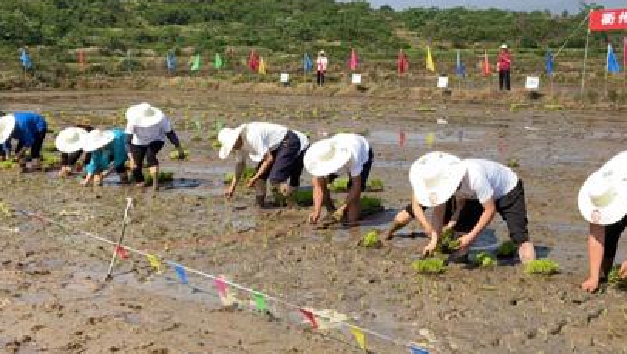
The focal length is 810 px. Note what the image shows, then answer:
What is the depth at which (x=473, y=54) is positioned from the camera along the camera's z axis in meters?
48.5

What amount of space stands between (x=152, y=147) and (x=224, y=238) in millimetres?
3582

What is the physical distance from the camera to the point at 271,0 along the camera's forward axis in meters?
75.7

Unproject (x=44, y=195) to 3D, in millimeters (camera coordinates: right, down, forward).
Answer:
(-4102, 276, 12486)

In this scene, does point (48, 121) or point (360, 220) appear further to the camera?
point (48, 121)

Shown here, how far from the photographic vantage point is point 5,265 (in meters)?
8.77

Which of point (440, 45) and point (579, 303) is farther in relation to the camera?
point (440, 45)

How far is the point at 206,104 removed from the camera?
28700 millimetres

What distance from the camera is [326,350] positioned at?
6.23 metres

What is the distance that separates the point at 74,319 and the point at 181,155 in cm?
761

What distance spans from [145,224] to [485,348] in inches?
218

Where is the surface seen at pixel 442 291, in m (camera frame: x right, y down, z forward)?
(1.19, 1.05, 7.57)

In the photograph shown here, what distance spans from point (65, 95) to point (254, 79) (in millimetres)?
8120

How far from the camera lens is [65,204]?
465 inches

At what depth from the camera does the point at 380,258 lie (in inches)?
342

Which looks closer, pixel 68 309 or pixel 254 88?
pixel 68 309

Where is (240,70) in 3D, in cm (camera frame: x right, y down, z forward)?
(-374, -544, 4133)

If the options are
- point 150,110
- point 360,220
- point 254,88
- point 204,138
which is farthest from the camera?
point 254,88

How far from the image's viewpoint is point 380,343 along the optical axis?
6.35m

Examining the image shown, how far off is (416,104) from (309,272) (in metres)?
19.7

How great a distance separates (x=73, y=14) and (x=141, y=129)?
5284cm

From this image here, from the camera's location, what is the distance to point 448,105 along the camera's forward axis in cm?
2669

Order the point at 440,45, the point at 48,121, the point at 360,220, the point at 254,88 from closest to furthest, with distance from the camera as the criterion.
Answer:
the point at 360,220 < the point at 48,121 < the point at 254,88 < the point at 440,45
